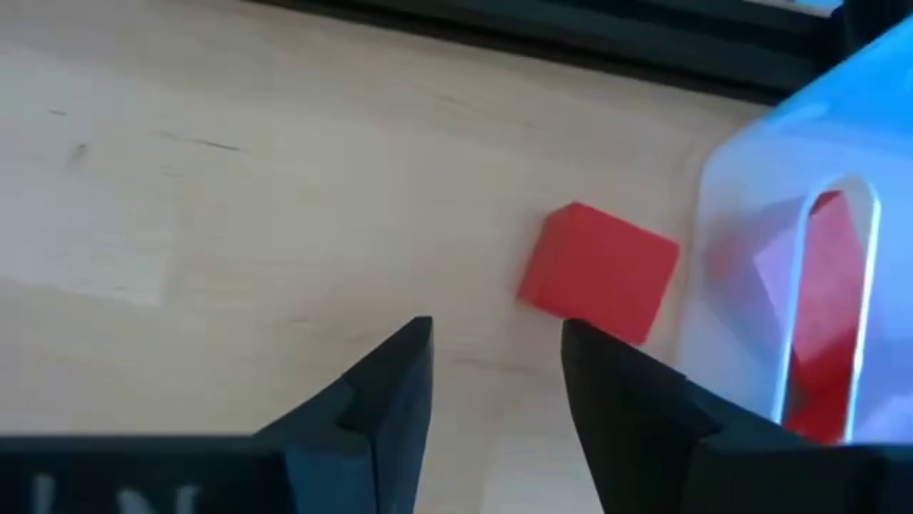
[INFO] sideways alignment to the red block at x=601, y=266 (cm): 2.9 right
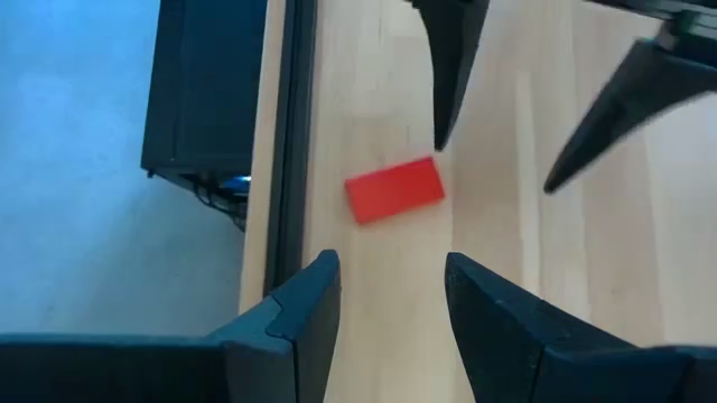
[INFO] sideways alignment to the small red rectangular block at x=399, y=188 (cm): 1.3 right
